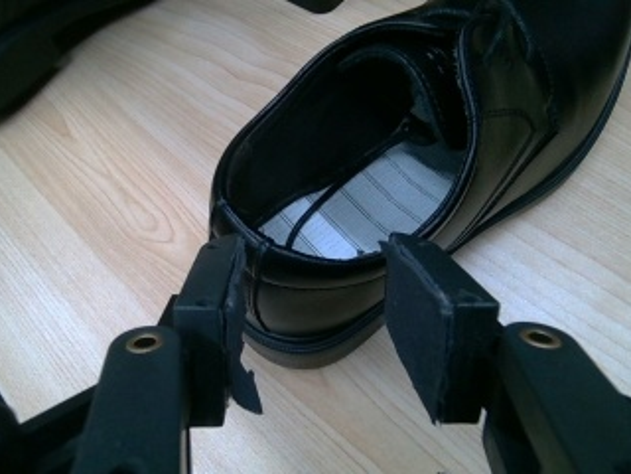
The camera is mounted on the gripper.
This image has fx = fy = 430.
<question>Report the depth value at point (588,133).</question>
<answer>It's about 0.226 m away.</answer>
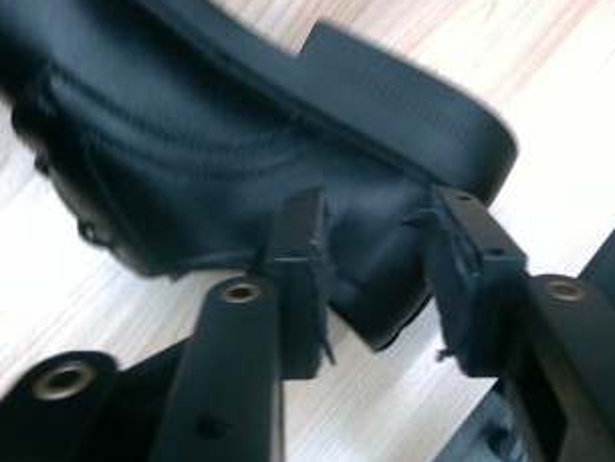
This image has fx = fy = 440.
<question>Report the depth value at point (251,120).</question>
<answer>It's about 0.151 m away.</answer>
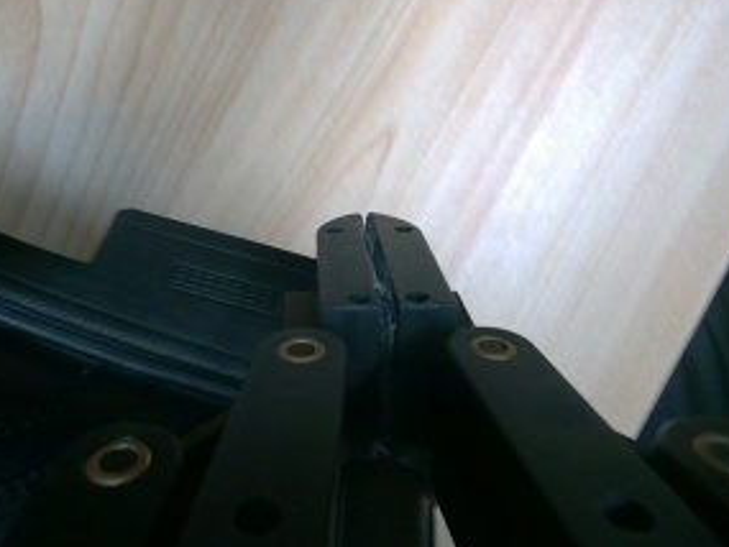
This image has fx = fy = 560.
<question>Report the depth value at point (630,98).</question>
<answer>It's about 0.196 m away.</answer>
